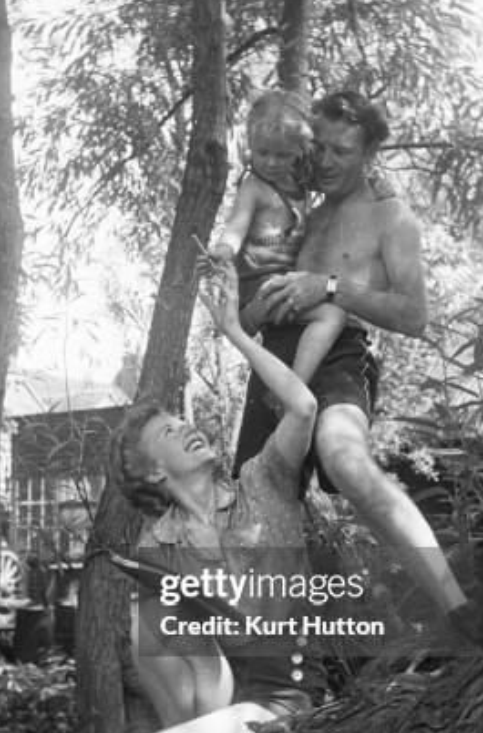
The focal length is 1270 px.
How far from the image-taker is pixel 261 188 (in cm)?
265

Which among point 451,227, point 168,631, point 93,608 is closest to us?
point 168,631

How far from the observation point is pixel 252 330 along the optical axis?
2.61m

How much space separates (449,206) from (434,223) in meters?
0.53

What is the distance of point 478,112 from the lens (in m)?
4.95

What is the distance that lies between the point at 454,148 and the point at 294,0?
76 centimetres

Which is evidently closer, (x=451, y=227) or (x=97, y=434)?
(x=97, y=434)

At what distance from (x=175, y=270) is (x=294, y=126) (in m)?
1.39

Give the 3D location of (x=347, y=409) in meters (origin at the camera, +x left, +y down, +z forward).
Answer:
(-0.20, 0.08, 2.44)

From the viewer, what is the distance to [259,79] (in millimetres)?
5293

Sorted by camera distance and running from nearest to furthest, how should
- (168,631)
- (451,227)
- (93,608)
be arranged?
1. (168,631)
2. (93,608)
3. (451,227)

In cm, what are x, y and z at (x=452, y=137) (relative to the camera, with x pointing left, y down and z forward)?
(-75, -81, 452)

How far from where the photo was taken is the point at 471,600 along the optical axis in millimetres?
2168

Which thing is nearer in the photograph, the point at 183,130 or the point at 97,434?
the point at 97,434

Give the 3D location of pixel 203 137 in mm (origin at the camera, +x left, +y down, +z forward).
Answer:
(120, -714, 3991)

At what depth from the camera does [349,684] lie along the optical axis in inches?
96.2

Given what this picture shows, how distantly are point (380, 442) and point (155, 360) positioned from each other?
183cm

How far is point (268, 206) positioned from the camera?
264 centimetres

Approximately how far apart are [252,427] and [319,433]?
0.31 metres

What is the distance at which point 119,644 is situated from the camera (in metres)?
3.94

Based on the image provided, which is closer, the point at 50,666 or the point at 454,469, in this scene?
the point at 454,469

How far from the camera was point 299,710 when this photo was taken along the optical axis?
239 cm

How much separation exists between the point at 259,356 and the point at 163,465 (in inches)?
10.6
